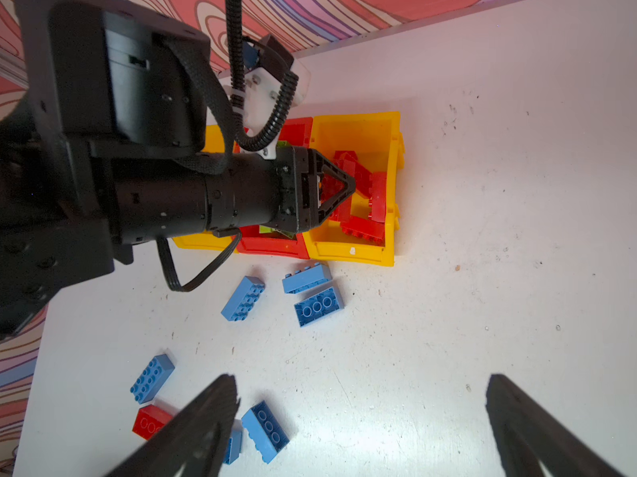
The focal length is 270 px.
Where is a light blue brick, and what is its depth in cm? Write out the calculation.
Location: (324, 303)
Endpoints: (297, 316), (340, 296)
Size in the image = sqrt((340 - 297)**2 + (316 - 296)**2) = 47 px
True size ~ 6.8 cm
Distance = focal length * true size / size in the image = 270 * 6.8 / 47 = 39.1 cm
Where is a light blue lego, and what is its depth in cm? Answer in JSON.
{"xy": [249, 290], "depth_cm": 39.8}
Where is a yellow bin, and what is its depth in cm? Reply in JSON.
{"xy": [369, 133], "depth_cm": 37.4}
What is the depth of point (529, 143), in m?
0.367
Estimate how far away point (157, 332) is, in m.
0.463
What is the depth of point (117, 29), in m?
0.115
